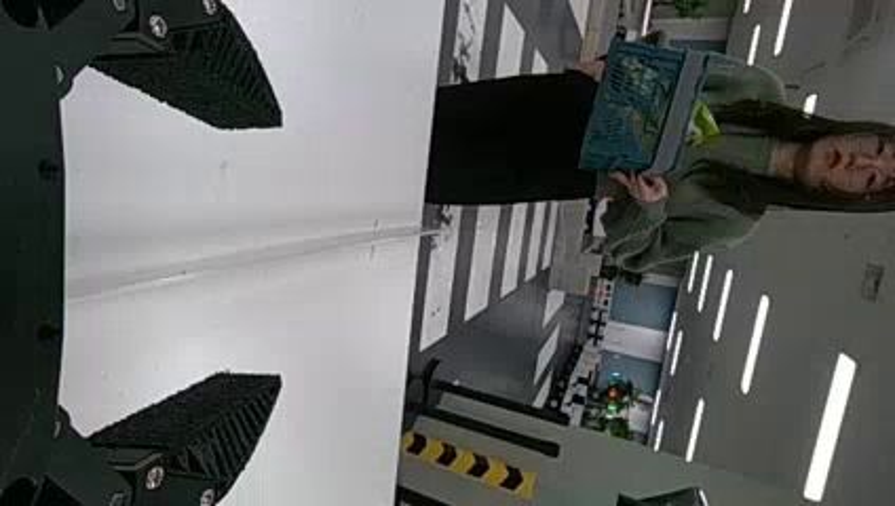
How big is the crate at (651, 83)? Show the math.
True size ≈ 21.0 cm
Opposite edges: (626, 170), (660, 50)
Size in pixels = sqrt((660 - 626)^2 + (170 - 50)^2) = 125 px
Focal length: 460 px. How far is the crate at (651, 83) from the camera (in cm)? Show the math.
Depth = focal length * true size / size in pixels = 460 * 21.0 / 125 = 77.3 cm
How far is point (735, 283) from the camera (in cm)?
717.3
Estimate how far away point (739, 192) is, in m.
1.041
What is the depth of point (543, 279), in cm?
620.6
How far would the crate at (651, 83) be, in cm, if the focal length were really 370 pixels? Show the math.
Depth = focal length * true size / size in pixels = 370 * 21.0 / 125 = 62.2 cm
